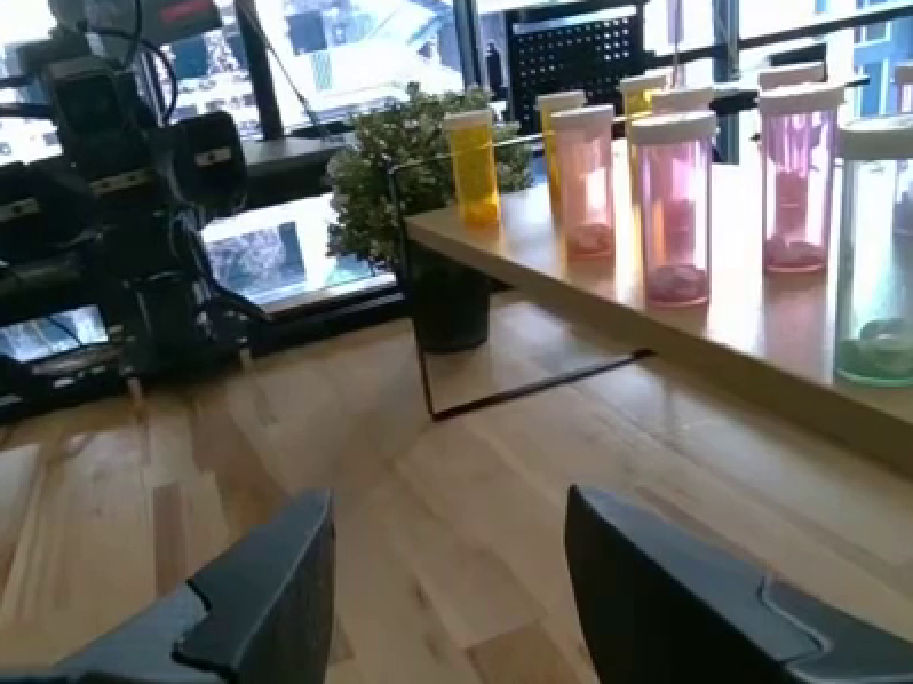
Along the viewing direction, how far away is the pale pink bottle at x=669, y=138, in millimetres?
237

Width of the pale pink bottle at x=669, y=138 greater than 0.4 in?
yes

